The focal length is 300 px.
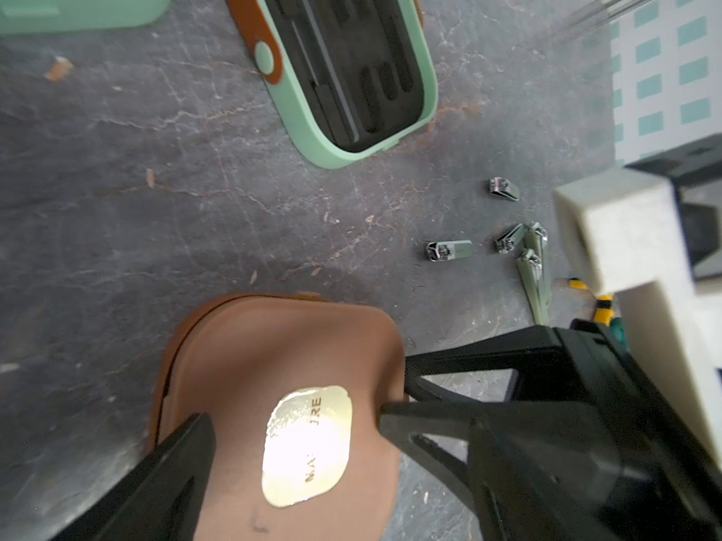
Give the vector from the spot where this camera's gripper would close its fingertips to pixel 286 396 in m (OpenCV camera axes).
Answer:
(-0.021, -0.003, 0.019)

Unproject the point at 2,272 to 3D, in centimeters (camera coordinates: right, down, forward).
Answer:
(-10.7, 0.1, 8.1)

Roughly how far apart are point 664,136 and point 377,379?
0.68m

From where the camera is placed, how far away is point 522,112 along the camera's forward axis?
0.32 meters

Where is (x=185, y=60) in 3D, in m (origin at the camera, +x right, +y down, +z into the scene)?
(-0.071, -0.080, 0.114)

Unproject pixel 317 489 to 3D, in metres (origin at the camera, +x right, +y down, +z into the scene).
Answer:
(-0.019, 0.086, 0.127)

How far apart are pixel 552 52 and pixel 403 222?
0.34m

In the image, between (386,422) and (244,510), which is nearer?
(244,510)

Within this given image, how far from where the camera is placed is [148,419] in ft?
0.35

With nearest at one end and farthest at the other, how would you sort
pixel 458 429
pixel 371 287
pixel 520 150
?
1. pixel 458 429
2. pixel 371 287
3. pixel 520 150

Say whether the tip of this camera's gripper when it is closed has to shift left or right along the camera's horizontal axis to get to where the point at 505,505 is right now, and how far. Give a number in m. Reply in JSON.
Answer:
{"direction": "right", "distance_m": 0.044}

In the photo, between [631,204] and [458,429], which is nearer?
[631,204]

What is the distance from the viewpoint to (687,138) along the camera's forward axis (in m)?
0.53

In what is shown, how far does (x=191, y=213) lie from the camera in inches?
4.54

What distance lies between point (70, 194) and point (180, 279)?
0.04 meters

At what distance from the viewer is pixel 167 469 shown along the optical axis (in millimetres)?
72

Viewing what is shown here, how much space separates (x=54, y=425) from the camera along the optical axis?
8.9 centimetres

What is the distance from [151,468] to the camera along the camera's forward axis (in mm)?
68

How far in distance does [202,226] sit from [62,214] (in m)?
0.04

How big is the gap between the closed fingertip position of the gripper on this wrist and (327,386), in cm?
3.2

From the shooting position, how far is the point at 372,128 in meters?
0.17

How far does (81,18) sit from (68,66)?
0.049 ft

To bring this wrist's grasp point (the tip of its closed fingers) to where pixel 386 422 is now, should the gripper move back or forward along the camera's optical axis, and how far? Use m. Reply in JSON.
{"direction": "forward", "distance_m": 0.049}

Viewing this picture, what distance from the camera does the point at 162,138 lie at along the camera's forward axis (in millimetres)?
109

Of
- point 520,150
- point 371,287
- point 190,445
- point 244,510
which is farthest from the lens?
point 520,150

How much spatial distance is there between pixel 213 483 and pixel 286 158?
0.415 ft

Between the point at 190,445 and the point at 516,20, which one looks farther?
the point at 516,20
